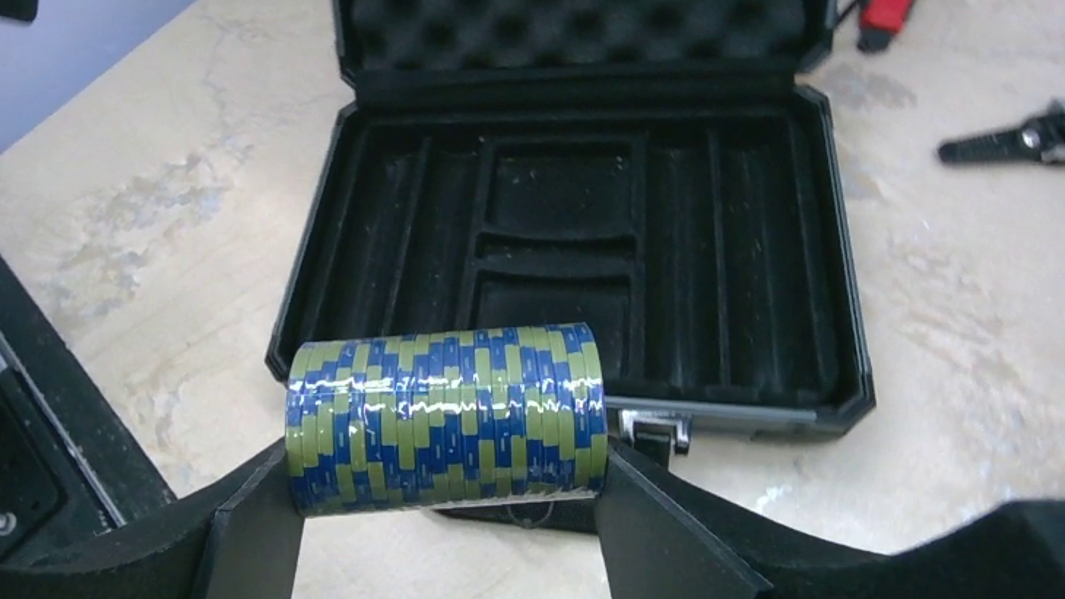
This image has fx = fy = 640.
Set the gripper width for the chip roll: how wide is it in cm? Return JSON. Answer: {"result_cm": 3.7}
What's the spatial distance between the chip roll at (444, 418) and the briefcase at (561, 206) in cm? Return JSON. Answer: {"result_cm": 32.2}
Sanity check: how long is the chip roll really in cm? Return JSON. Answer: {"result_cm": 6.5}
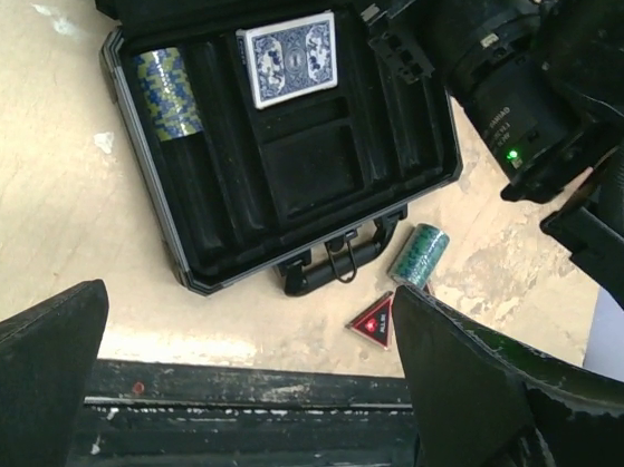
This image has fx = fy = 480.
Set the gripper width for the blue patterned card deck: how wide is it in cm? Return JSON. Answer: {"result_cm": 6.6}
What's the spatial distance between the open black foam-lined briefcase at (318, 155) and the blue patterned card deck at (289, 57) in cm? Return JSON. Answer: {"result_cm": 9.8}
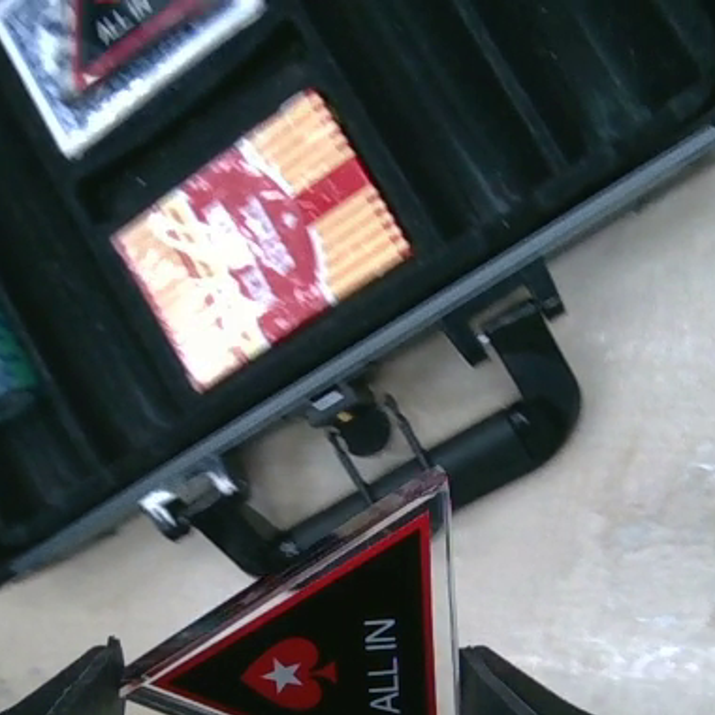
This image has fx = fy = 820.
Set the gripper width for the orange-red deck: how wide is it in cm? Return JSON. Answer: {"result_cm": 8.9}
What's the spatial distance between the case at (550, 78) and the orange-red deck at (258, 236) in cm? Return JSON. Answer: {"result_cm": 11.0}
